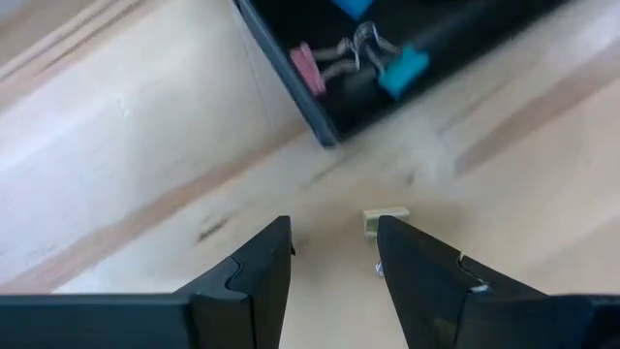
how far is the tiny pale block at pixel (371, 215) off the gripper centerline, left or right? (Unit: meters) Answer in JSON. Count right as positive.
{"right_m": 0.011}
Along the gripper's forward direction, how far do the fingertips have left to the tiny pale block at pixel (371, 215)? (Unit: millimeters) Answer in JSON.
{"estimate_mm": 5}
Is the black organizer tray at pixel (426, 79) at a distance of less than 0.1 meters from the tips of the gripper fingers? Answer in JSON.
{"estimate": true}
